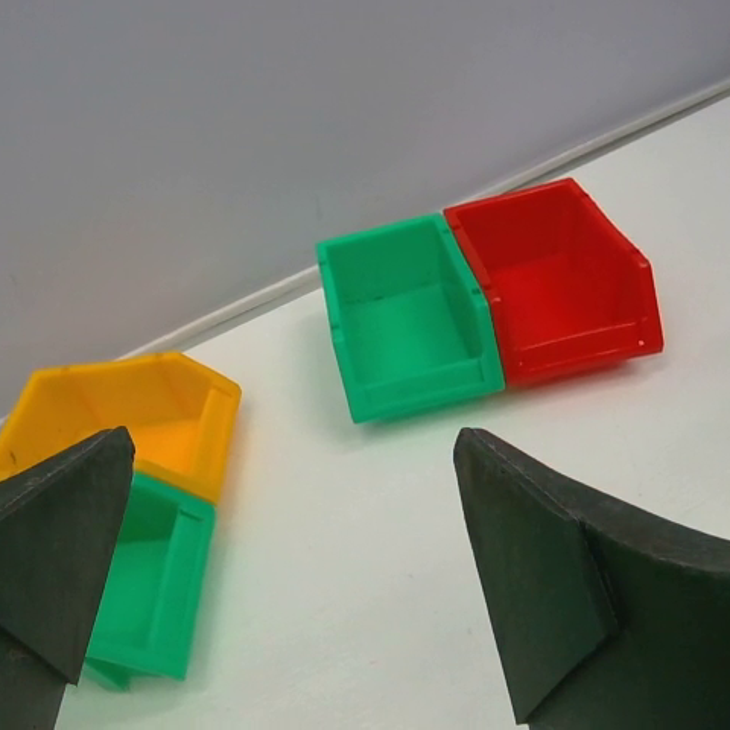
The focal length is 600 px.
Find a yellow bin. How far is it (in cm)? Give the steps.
Pixel: (175, 403)
Edge pixels: (11, 413), (231, 430)
Apparent size = sqrt((231 - 11)^2 + (430 - 413)^2) = 221 px
True size: about 18.1 cm
Distance from the camera = focal length * true size / apparent size = 600 * 18.1 / 221 = 49.1 cm
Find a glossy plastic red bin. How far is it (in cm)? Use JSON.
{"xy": [571, 292], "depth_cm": 53.4}
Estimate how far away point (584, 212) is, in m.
0.51
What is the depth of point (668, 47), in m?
0.69
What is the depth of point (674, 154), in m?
0.65
